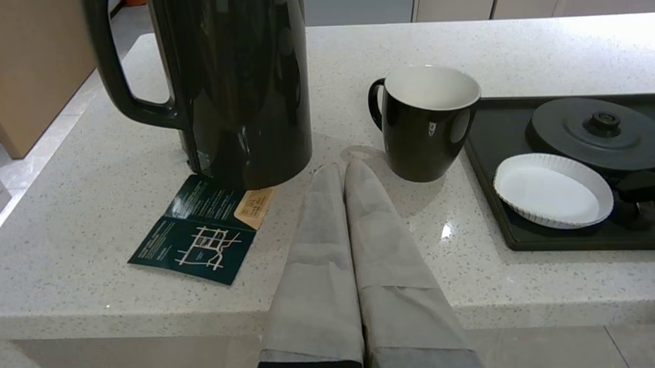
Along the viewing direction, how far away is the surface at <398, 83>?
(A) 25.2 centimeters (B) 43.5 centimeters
(B)
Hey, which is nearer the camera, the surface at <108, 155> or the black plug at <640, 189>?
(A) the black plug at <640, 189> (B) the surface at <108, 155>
(A)
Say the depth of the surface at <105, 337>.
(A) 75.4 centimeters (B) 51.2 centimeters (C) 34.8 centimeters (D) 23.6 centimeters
(C)
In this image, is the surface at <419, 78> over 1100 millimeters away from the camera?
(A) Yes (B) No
(B)
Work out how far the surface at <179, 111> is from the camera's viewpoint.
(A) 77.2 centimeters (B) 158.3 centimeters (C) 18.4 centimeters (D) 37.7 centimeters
(D)
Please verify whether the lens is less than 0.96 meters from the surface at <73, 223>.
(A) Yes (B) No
(A)
